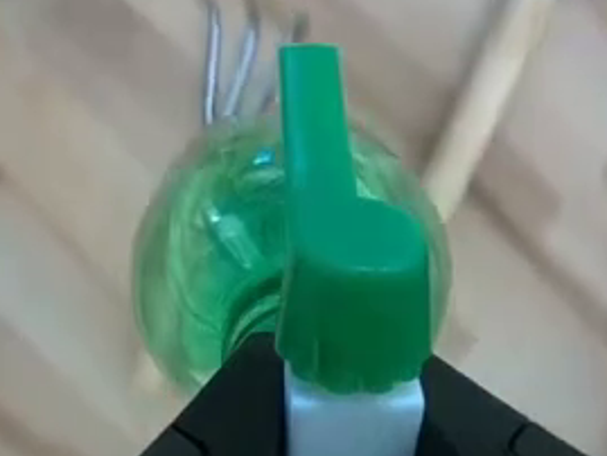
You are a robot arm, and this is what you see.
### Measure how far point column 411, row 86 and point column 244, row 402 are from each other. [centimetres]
22.5cm

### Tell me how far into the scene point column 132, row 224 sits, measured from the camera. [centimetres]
30.1cm

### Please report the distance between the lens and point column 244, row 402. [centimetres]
7.9cm

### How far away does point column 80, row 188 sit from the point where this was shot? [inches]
11.9in

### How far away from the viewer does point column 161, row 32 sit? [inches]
11.5in

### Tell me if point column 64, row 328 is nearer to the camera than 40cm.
yes

